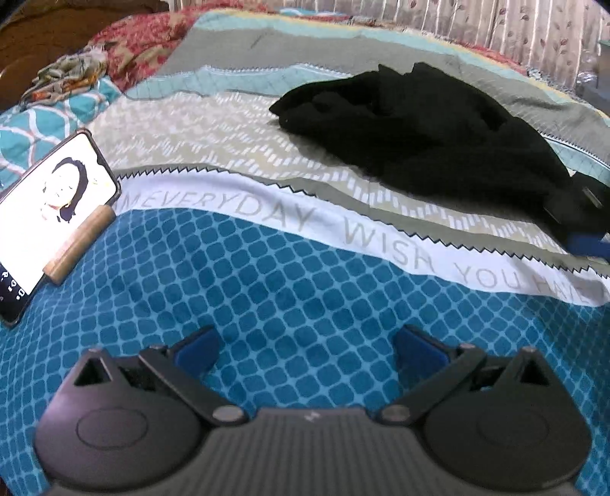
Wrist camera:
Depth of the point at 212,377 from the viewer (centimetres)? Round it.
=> ~12 cm
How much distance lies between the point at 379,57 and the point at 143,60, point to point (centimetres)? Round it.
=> ~60 cm
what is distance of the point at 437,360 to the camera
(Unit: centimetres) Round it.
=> ~9 cm
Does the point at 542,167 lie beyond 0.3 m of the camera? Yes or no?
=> No
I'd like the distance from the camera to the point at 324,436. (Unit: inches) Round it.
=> ~2 in
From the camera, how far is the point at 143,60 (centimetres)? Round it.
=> ~51 cm
